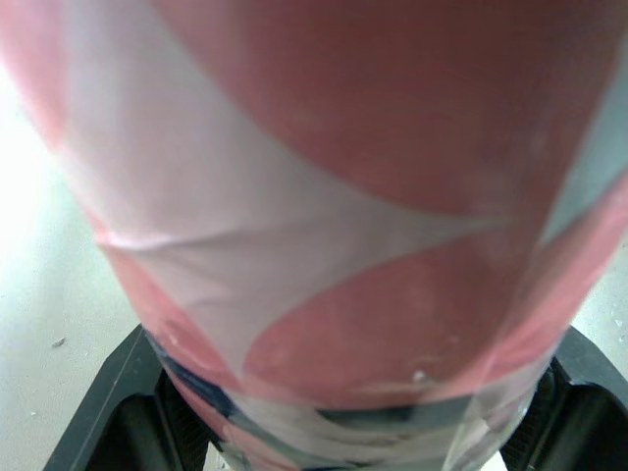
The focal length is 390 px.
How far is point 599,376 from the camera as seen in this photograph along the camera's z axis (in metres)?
0.060

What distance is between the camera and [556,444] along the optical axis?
0.208 feet

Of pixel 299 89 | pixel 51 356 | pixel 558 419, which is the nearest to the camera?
pixel 299 89

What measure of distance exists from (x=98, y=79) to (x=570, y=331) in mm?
84

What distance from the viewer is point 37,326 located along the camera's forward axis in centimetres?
12.6

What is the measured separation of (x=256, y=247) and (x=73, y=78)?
0.031 metres

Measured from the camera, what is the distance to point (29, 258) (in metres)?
0.137

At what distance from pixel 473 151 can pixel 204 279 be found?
3.8cm

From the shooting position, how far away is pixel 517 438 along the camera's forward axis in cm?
6.9

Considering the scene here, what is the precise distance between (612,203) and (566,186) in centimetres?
1.6

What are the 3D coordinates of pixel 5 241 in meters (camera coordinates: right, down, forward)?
(-0.115, 0.003, 0.142)

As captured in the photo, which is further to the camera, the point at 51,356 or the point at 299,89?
the point at 51,356

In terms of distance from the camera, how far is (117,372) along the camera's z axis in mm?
65

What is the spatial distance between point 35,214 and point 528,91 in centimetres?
16.6

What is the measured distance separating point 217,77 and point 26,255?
13.6cm

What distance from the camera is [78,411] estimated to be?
60 mm

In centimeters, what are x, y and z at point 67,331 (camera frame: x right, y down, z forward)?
(-8.1, 3.2, 12.5)

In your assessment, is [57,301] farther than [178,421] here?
Yes

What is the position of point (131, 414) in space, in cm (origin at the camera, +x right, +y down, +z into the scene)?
(-3.0, 2.9, 6.2)

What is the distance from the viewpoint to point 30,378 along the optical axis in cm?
11.9

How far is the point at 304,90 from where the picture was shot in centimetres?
4.2

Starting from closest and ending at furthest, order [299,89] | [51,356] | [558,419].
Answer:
[299,89] < [558,419] < [51,356]

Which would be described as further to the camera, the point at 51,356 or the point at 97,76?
the point at 51,356
